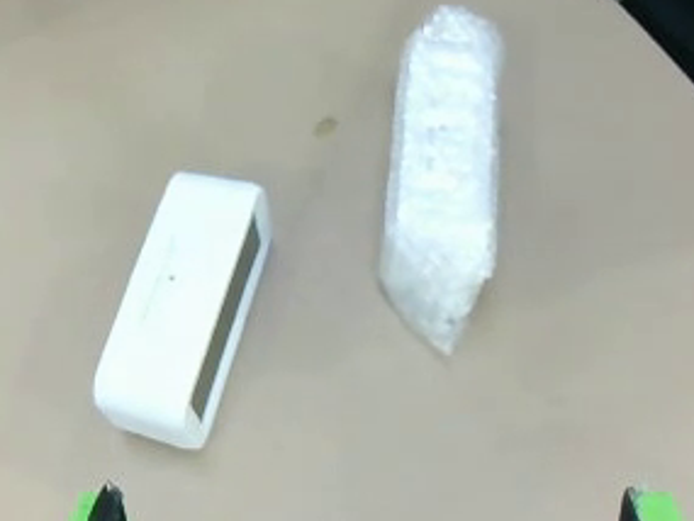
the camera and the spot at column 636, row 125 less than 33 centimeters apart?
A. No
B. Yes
A. No

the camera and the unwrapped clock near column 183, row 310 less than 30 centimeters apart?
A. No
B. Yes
A. No

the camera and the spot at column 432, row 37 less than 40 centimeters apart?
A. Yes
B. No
B. No

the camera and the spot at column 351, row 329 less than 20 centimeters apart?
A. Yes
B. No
B. No

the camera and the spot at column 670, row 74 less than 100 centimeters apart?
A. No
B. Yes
B. Yes

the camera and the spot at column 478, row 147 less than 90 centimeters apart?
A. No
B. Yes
B. Yes

